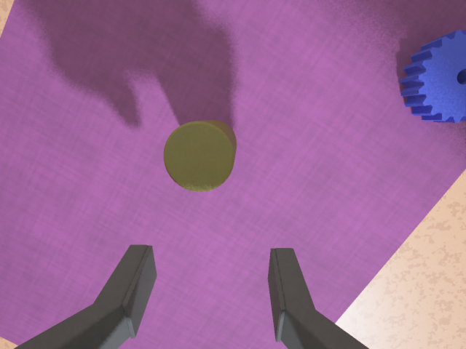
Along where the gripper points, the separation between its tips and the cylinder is 22 mm.
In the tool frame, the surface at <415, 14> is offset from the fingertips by 125 mm right, 108 mm up and 107 mm forward.
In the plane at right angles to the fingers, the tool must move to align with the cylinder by 6 mm left and 45 mm up.
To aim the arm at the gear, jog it 133 mm right and 72 mm up.
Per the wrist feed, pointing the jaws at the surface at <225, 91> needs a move up.
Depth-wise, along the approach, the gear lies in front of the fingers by 78 mm.
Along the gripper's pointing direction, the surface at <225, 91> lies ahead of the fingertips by 97 mm.
